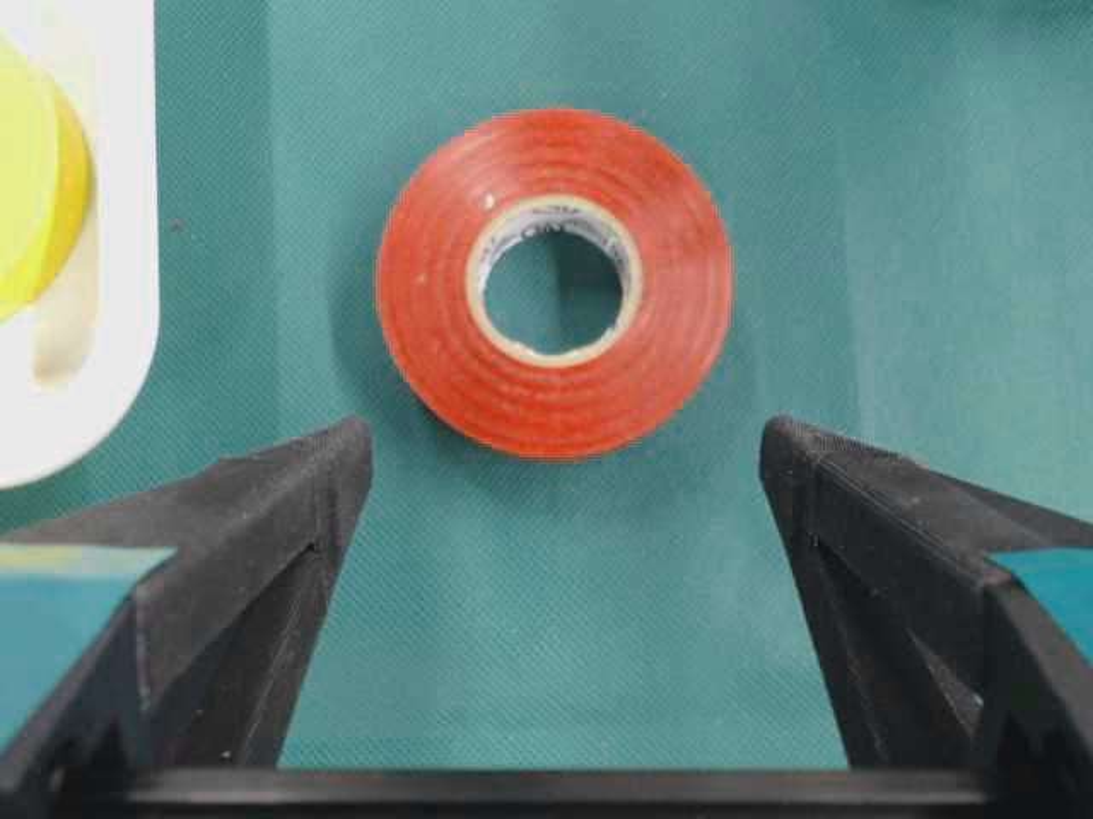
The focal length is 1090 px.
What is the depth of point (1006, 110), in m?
0.250
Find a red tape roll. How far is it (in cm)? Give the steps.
Location: (525, 174)
Edge pixels: (429, 407), (678, 158)
Size in the image = sqrt((678 - 429)^2 + (407 - 158)^2) = 352 px
Actual size ≈ 7.4 cm
Depth = focal length * actual size / size in the image = 1090 * 7.4 / 352 = 22.9 cm
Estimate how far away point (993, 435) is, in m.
0.239
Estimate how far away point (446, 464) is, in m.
0.238
